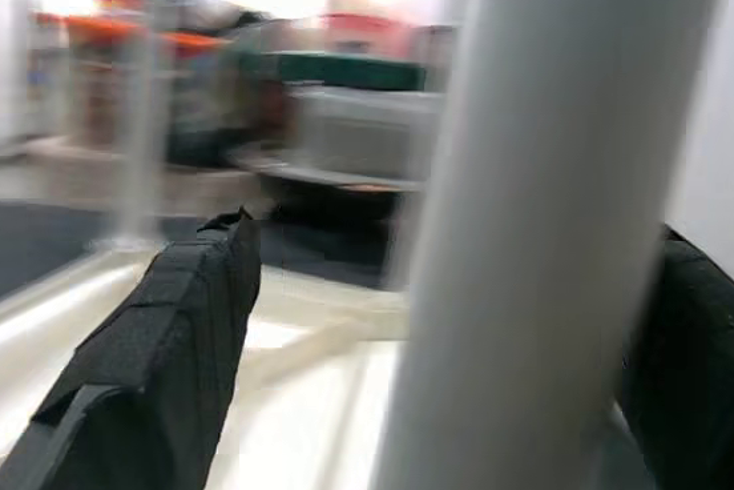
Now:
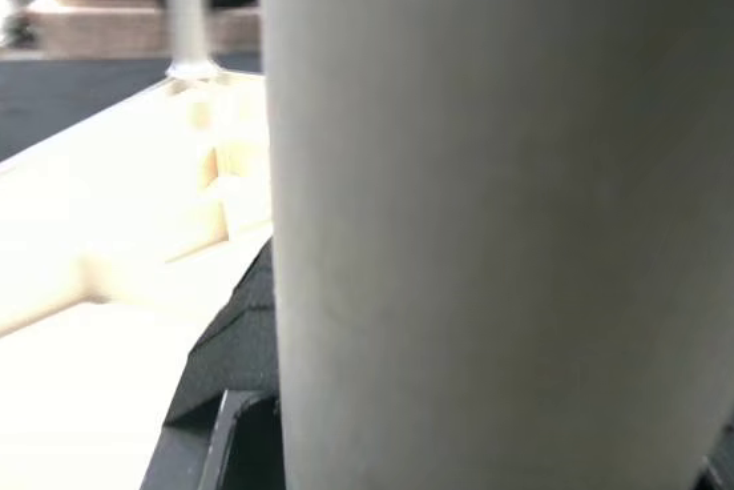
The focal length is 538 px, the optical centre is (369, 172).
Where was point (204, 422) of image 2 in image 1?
on the gripper
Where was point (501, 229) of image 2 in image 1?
out of view
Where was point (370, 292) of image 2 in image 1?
out of view
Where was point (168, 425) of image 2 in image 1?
on the gripper
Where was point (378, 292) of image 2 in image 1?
out of view
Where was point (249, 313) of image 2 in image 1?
on the gripper
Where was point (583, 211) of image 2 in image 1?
out of view
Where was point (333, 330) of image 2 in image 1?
out of view
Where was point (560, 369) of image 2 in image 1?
out of view
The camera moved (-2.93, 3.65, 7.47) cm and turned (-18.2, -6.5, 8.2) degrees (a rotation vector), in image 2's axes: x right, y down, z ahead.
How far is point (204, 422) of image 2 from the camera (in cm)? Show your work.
In image 1: it moves with the camera, so can't triangulate
Depth by eye ≈ 6.5 cm
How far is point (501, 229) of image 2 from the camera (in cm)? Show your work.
In image 1: out of view, so can't triangulate
Depth by eye ≈ 4.6 cm
